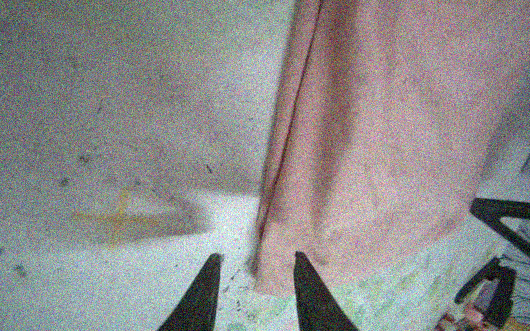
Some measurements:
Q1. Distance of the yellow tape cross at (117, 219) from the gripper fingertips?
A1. about 7.0 cm

